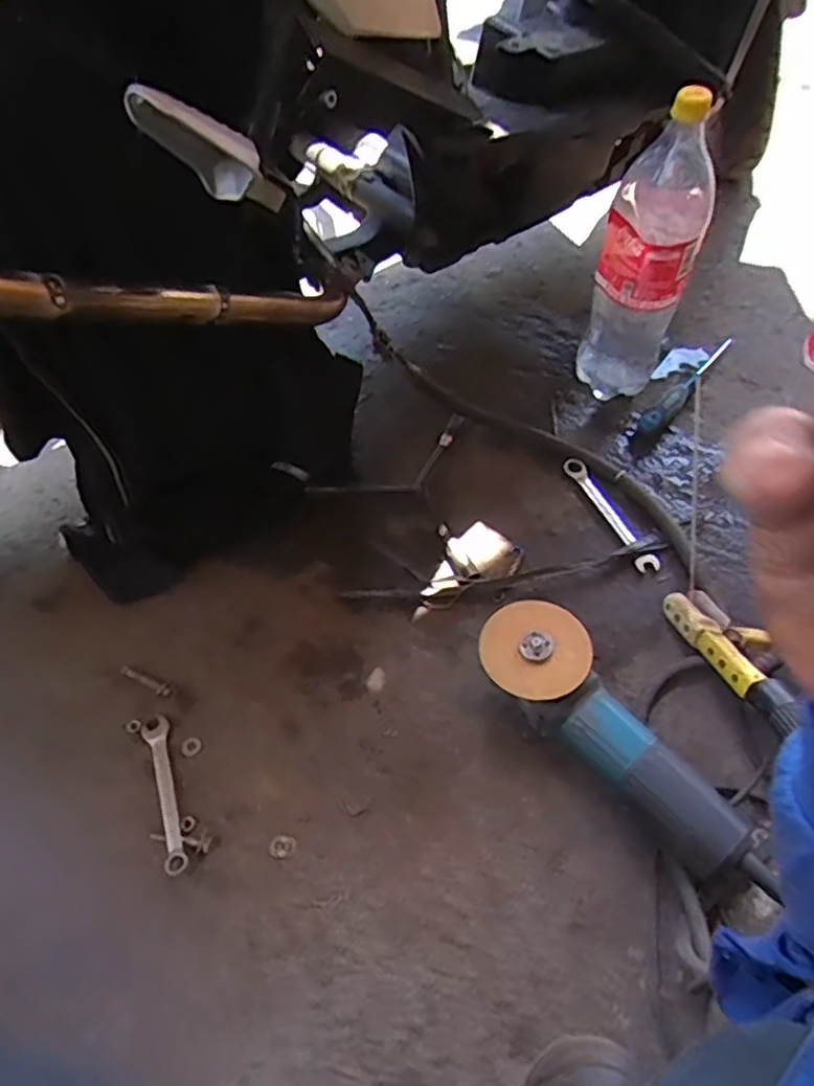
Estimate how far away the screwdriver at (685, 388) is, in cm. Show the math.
Edge pixels: (640, 434), (733, 341)
Actual size across the view ≈ 16.8 cm
Apparent size = √((733 - 640)² + (434 - 341)²) = 132 px
Focal length ≈ 710 px
Depth = focal length × actual size / apparent size = 710 × 16.8 / 132 = 90.4 cm
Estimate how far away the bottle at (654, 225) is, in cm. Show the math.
Edge pixels: (708, 87), (592, 394)
Actual size across the view ≈ 35.8 cm
Apparent size = √((708 - 592)² + (394 - 87)²) = 328 px
Depth = focal length × actual size / apparent size = 710 × 35.8 / 328 = 77.5 cm
